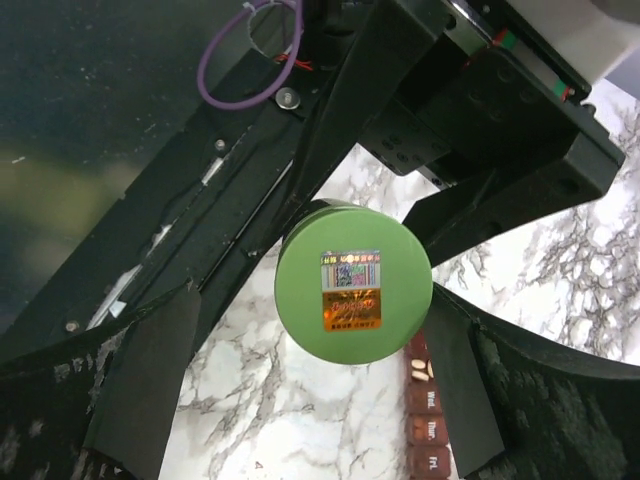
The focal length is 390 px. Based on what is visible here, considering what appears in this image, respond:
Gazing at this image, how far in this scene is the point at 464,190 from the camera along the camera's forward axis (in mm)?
170

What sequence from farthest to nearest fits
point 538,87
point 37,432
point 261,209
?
point 261,209 > point 538,87 > point 37,432

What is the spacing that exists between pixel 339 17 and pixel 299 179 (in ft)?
1.015

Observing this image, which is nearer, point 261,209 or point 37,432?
point 37,432

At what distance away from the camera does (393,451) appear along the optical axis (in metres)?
0.395

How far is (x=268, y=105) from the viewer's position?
0.471 metres

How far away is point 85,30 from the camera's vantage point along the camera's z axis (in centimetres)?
45.5

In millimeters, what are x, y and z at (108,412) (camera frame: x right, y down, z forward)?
(-48, 39, 88)

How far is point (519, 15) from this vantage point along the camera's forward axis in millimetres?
121

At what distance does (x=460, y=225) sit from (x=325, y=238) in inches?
2.71

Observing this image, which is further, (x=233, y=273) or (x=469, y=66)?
(x=233, y=273)

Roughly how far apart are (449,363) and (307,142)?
0.408 ft

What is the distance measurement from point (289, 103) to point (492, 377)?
0.442 meters

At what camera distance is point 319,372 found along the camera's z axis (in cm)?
40.3

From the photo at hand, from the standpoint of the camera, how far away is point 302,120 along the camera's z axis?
0.477 metres

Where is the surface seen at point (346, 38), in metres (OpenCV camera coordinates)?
(0.027, -0.233, 0.447)

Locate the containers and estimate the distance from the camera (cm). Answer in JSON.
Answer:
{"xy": [428, 425], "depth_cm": 38.5}

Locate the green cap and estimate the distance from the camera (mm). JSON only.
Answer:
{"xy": [353, 280], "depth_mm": 119}

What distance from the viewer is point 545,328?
1.512 feet
